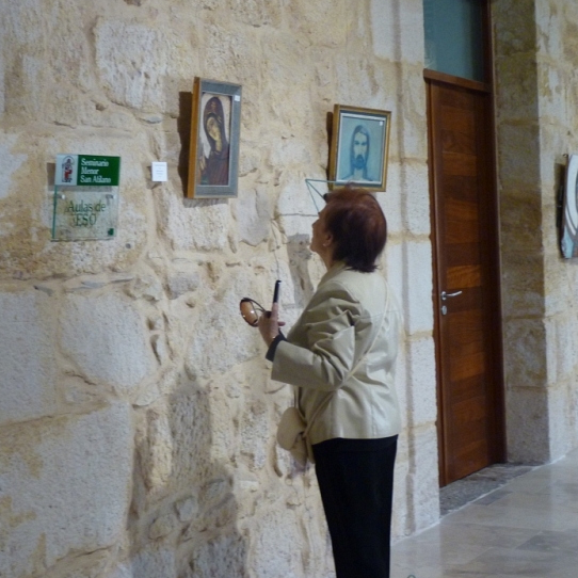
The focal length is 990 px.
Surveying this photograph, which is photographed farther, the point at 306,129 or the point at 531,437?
the point at 531,437

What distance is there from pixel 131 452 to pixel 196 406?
0.30m

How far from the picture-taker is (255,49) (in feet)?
10.6

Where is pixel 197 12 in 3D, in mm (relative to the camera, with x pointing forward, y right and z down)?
(3018, -278, -844)

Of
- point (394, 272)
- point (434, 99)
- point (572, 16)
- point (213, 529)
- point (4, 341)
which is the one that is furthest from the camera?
point (572, 16)

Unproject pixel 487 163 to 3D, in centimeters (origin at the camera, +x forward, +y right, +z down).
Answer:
(528, 106, -67)

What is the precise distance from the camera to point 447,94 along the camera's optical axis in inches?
195

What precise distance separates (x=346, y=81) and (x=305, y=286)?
0.81 m

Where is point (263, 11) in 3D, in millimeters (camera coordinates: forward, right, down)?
(3282, -83, -922)

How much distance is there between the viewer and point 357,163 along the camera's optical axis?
3.69 m

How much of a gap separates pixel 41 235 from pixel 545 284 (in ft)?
11.0

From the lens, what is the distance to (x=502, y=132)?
17.3 feet

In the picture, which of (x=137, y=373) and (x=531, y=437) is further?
(x=531, y=437)

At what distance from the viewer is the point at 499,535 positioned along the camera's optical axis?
3.98 meters

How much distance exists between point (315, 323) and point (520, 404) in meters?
2.99

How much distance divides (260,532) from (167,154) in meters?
1.26

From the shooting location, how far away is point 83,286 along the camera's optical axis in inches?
103

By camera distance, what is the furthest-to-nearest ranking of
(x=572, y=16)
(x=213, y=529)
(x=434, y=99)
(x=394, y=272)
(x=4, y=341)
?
(x=572, y=16) > (x=434, y=99) > (x=394, y=272) > (x=213, y=529) > (x=4, y=341)

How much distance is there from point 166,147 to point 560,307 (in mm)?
3146

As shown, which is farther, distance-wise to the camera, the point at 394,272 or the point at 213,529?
the point at 394,272

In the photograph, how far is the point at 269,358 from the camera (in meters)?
2.61

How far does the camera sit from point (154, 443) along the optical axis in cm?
283

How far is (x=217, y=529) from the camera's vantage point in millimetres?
3055
